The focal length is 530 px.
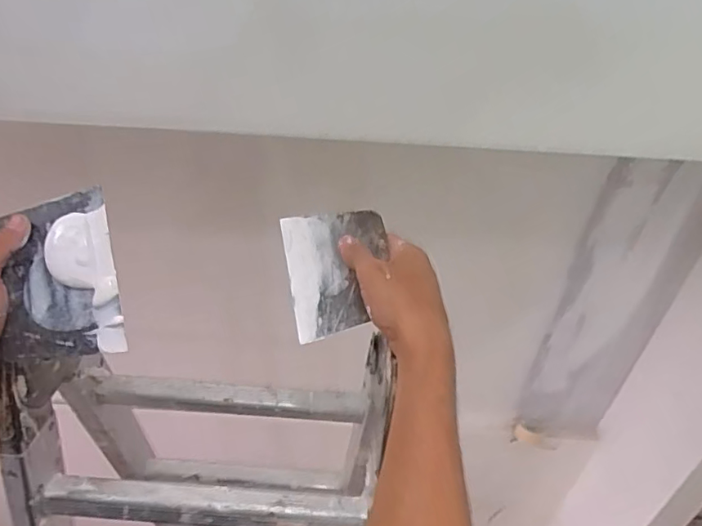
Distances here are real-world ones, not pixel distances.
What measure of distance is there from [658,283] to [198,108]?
4.511 ft

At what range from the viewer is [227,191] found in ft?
4.132

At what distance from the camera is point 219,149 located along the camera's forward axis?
3.703ft

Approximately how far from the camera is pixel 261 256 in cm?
143.8

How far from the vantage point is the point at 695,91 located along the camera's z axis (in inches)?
32.40

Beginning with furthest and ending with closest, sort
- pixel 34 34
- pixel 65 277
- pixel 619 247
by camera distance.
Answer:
pixel 619 247 → pixel 34 34 → pixel 65 277

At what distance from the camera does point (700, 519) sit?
214.1 centimetres

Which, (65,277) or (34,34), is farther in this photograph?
(34,34)

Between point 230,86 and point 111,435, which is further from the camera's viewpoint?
point 230,86

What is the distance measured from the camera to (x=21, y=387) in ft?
1.368

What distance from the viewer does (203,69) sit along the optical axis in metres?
0.682

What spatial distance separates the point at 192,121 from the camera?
810 mm

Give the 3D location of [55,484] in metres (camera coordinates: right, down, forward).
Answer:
(-0.273, 0.205, 0.469)

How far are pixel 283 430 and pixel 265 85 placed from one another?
127.0cm

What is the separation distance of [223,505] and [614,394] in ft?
5.712

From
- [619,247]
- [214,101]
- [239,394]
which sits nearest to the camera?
[239,394]

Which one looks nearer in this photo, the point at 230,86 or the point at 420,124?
the point at 230,86

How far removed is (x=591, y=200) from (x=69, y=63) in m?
1.216

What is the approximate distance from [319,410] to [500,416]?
1.389 metres

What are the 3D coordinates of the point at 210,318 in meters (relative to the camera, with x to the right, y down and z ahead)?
(-0.416, 0.162, 1.524)

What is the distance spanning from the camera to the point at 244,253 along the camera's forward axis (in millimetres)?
1422

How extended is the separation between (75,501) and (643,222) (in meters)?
1.422

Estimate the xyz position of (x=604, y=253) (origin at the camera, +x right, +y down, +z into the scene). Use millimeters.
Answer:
(693, -26, 1509)
